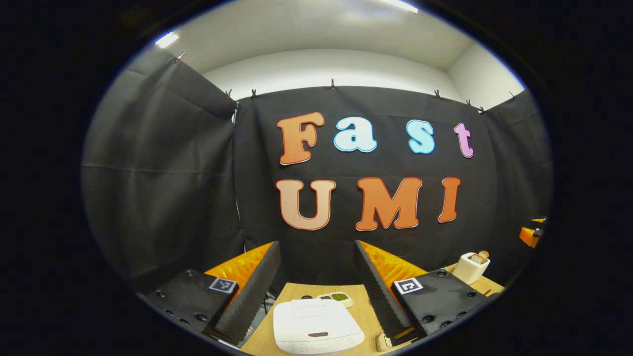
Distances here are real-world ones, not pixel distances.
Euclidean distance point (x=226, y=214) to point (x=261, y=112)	699 mm
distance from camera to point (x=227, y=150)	807 mm
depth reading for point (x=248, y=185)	849 mm
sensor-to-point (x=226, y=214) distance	768 mm
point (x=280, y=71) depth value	818 mm
